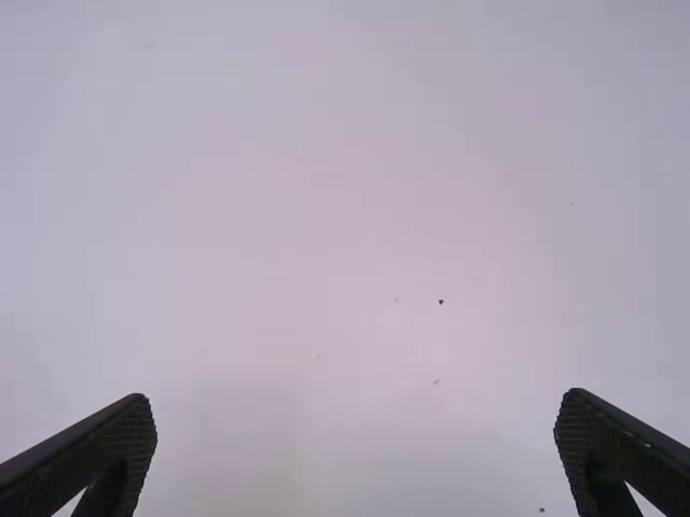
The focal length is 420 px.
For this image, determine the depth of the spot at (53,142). Close to 26.4 centimeters.
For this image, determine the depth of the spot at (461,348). Close to 19.3 centimeters.
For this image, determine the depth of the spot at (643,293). Close to 19.5 centimeters.
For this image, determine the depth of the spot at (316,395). Close to 19.0 centimeters.
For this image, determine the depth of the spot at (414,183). Close to 22.9 centimeters.
